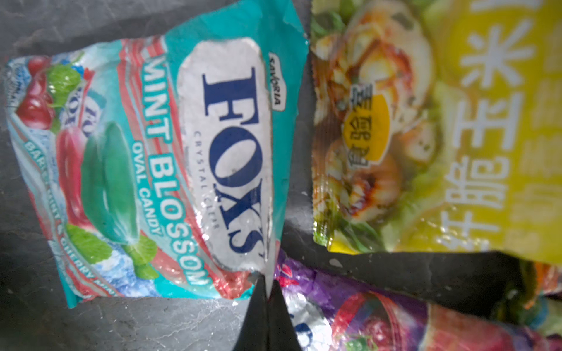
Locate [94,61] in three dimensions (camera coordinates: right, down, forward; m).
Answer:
(-0.073, -0.045, 0.083)

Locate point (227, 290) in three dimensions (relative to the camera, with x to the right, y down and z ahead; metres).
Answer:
(-0.020, 0.052, 0.094)

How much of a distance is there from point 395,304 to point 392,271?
0.025 m

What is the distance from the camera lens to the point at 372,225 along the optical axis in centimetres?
8.9

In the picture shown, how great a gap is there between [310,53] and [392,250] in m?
0.095

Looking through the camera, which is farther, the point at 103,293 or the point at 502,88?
the point at 103,293

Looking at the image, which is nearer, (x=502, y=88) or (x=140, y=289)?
(x=502, y=88)

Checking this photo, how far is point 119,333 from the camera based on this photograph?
157mm

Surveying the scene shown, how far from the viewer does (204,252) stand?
86 mm

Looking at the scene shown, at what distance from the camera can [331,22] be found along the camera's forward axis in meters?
0.086

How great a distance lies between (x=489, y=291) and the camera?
12.1 cm

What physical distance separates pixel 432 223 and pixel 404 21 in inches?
2.72

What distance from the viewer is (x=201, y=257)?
8.8 cm

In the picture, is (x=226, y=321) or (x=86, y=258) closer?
(x=86, y=258)

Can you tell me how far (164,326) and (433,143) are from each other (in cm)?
20.1

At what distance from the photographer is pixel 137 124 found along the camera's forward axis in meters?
0.076

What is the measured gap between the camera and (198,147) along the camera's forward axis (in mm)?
75
